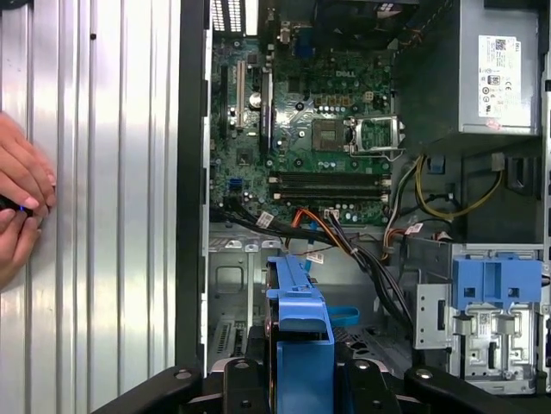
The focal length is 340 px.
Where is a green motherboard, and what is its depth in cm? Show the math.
Pixel: (328, 88)
Edges: (298, 206), (304, 59)
Apparent size = √((304 - 298)² + (206 - 59)²) = 147 px
Actual size ≈ 19.8 cm
Depth = focal length · actual size / apparent size = 340 · 19.8 / 147 = 45.8 cm
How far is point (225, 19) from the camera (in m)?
0.41
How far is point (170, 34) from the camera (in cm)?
46.1
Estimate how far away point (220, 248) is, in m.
0.31
